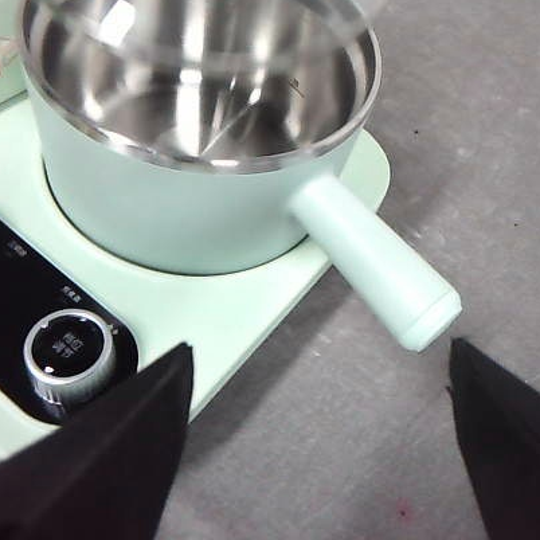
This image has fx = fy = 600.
- If I'm the end effector, what's the offset to the lid at column 285, row 30 from my fingertips?
- left: 1.9 cm, up: 4.9 cm, forward: 21.8 cm
